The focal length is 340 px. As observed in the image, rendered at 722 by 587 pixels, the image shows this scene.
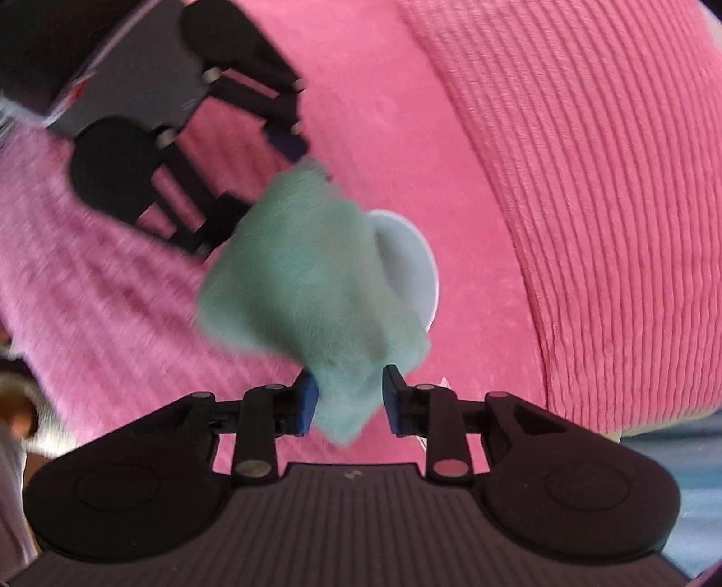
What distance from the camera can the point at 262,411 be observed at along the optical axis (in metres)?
0.082

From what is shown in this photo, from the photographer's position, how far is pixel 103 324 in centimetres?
16.3

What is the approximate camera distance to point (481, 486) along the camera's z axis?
52mm

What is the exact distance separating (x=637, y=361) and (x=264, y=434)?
0.567 m

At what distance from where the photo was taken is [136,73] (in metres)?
0.084

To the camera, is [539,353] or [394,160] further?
[539,353]

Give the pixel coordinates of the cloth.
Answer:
(312, 280)

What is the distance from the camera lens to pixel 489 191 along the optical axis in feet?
1.347

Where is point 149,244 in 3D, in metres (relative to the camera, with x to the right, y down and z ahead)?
(-0.134, -0.036, 0.184)

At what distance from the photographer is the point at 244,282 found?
13.8 cm

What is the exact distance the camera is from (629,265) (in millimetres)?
344

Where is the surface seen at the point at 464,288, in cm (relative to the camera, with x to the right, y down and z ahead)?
(11.6, -1.3, 36.2)

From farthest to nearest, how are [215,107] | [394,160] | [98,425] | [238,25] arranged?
[394,160]
[215,107]
[98,425]
[238,25]

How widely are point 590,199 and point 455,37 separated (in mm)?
266

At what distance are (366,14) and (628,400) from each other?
711mm

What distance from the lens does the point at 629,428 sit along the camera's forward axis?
1.510 ft

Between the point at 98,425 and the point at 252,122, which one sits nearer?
the point at 98,425

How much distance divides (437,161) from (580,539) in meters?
0.375
